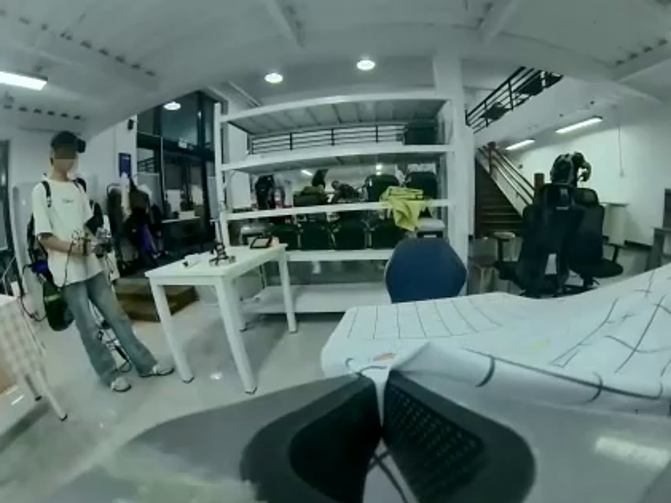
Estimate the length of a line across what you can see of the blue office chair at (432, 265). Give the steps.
True size ≈ 40.4 cm
Edge pixels: (387, 270), (464, 263)
Apparent size = √((464 - 387)² + (270 - 263)²) = 77 px
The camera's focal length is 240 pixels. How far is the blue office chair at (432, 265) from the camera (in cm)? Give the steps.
Depth = focal length × true size / apparent size = 240 × 40.4 / 77 = 125.9 cm
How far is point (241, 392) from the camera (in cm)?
118.1
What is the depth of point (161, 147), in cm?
407.7
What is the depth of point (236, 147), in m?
6.73
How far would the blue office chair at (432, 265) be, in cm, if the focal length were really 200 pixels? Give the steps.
Depth = focal length × true size / apparent size = 200 × 40.4 / 77 = 104.9 cm
